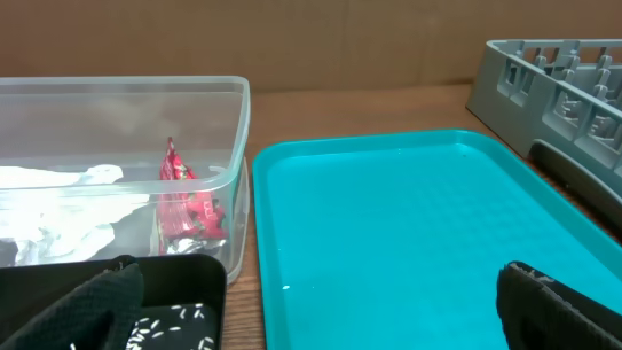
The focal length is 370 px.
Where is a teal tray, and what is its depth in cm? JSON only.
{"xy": [398, 214], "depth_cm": 36.2}
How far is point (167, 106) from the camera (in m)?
0.37
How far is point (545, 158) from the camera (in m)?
0.43
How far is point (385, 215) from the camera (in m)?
0.36
